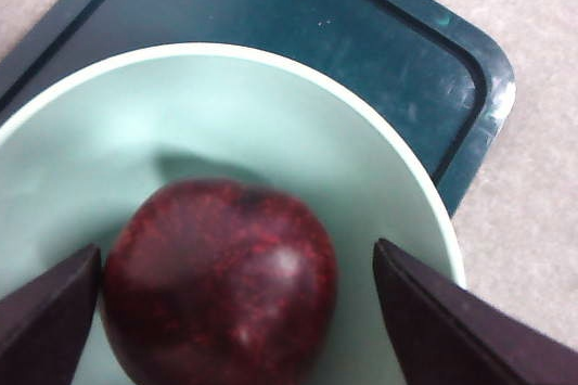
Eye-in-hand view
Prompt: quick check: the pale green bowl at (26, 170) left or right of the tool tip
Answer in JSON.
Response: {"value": "left"}

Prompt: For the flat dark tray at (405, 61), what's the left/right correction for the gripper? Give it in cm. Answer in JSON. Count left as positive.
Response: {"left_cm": -6.4}

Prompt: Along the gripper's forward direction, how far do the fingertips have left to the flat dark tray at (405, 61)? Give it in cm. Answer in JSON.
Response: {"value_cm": 8.7}

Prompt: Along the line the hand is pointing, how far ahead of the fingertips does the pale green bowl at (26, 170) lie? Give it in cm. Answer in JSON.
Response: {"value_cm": 1.2}

